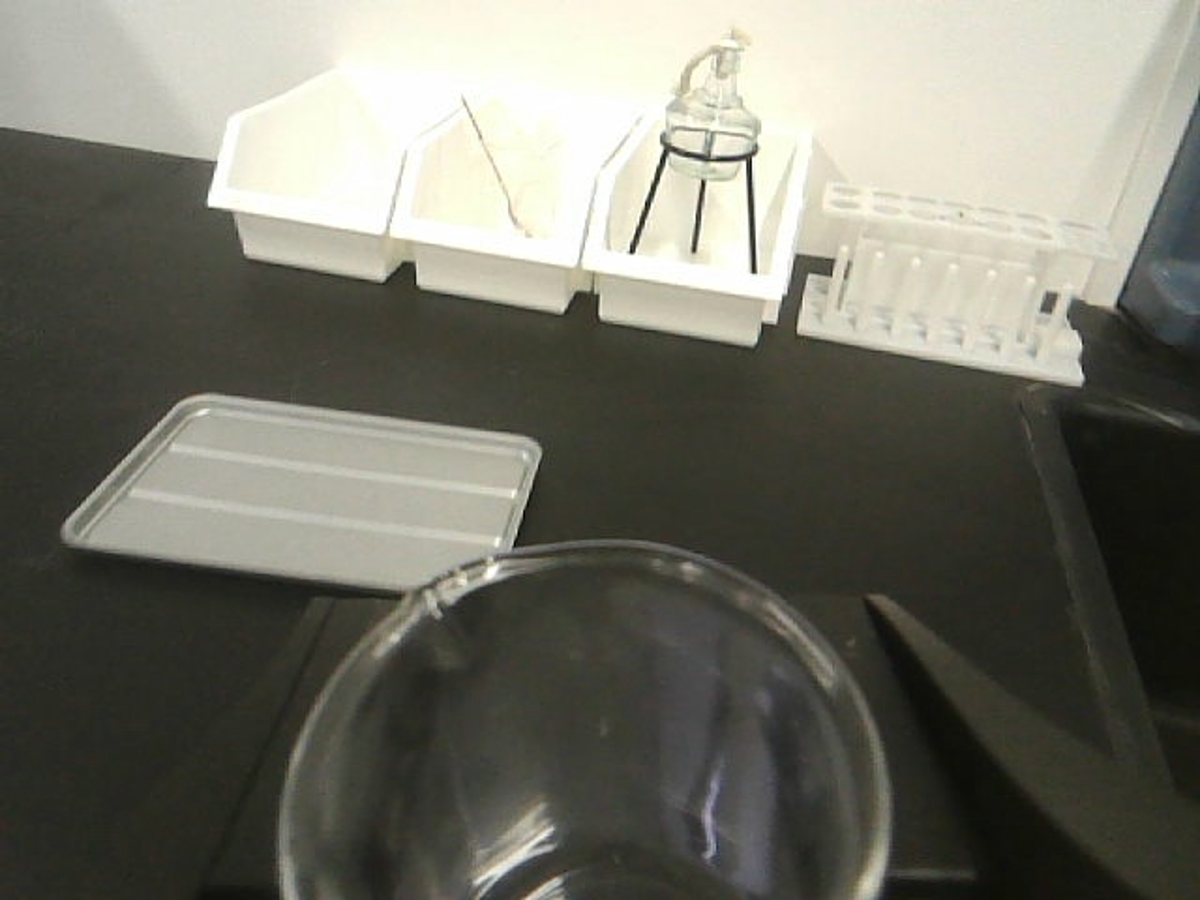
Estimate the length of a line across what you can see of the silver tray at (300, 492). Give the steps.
True size: about 23.3 cm
Endpoints: (116, 467), (517, 522)
Apparent size = sqrt((517 - 116)^2 + (522 - 467)^2) = 405 px
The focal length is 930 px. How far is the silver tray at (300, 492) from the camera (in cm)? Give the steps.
Distance = focal length * true size / apparent size = 930 * 23.3 / 405 = 53.5 cm
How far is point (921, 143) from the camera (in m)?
0.830
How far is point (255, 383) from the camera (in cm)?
64.4
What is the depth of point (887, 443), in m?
0.636
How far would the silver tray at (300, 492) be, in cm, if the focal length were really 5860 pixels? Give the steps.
Distance = focal length * true size / apparent size = 5860 * 23.3 / 405 = 337.1 cm
